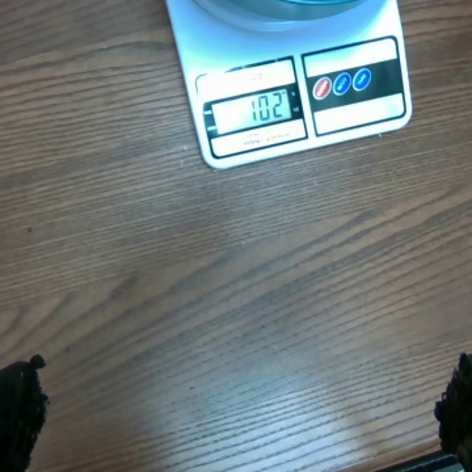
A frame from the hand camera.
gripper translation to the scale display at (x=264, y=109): Right by 9 millimeters / up by 22 millimeters / forward by 230 millimeters.
